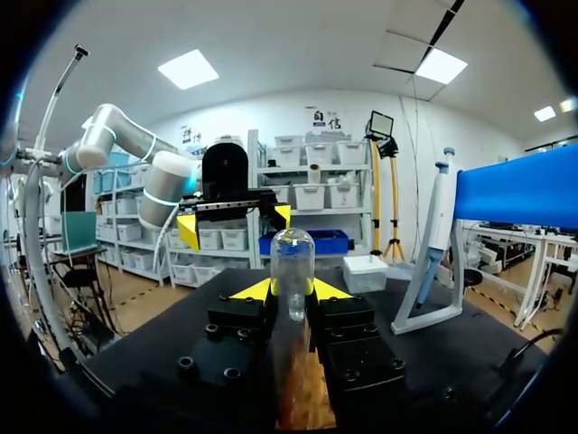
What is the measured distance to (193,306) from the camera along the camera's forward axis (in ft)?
1.217

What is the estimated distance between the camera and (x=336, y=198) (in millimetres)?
1764

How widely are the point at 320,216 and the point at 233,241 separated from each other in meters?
1.070

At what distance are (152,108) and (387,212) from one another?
3839mm

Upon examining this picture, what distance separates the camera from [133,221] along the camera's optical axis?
2.448m

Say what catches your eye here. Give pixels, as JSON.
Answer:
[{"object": "clear tube", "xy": [293, 258]}]

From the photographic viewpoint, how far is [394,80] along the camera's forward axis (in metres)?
1.821

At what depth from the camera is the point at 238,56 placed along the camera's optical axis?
151.1 centimetres

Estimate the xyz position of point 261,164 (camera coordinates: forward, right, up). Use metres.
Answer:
(2.233, -0.381, 0.576)

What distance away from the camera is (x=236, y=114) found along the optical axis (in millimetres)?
2403

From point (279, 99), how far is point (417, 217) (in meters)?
2.478

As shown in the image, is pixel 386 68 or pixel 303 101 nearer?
pixel 386 68

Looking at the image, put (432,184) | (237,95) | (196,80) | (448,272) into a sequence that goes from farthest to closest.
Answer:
1. (237,95)
2. (432,184)
3. (196,80)
4. (448,272)

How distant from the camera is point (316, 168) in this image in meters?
1.628

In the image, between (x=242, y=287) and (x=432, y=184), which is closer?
(x=242, y=287)

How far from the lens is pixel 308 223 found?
2.345 metres

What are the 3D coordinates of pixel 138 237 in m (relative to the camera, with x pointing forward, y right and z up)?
(2.364, -2.545, -0.419)

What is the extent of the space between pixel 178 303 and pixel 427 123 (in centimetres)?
330.6
